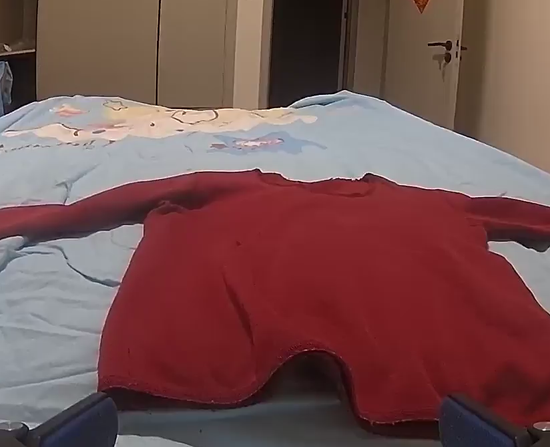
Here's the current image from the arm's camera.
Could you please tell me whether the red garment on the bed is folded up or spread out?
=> Spread out
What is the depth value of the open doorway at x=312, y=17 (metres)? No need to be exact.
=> 4.7 m
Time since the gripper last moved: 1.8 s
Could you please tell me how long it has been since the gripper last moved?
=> It has been 1.8 s since the gripper last moved.
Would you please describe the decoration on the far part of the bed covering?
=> It has a cartoon-style print with pale yellow shapes and a darker blue patch.
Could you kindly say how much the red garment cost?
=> Sorry, the photo can't show that.
